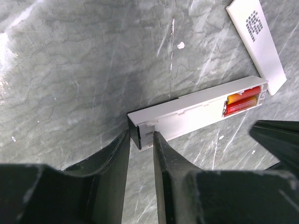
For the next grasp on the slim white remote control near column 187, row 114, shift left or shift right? right
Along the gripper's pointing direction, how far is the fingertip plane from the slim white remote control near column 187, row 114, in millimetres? 17
